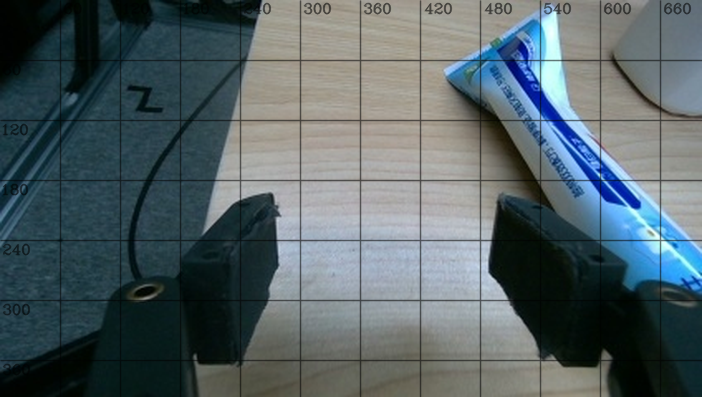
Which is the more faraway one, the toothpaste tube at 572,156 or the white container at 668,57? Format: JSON {"estimate": "white container"}
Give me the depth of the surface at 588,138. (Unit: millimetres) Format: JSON {"estimate_mm": 138}
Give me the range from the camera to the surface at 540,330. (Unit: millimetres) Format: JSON {"estimate_mm": 78}
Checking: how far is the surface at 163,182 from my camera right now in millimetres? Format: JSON {"estimate_mm": 850}
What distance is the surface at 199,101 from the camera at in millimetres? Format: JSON {"estimate_mm": 1012}
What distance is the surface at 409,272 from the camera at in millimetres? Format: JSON {"estimate_mm": 135}
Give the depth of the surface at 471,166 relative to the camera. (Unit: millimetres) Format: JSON {"estimate_mm": 168}
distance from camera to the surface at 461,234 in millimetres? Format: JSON {"estimate_mm": 147}
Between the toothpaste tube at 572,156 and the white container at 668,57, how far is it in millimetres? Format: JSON {"estimate_mm": 130}
